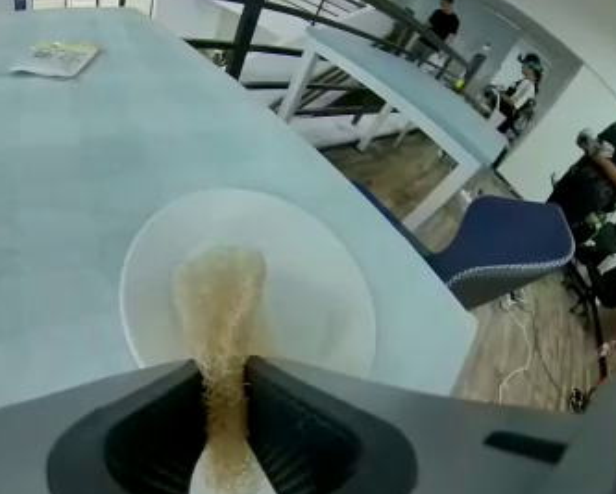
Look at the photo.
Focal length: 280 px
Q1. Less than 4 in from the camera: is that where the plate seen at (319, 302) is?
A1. no

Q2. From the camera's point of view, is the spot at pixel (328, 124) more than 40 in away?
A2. yes

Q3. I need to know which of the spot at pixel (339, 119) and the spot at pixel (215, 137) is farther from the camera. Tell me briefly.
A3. The spot at pixel (339, 119), it's more distant.

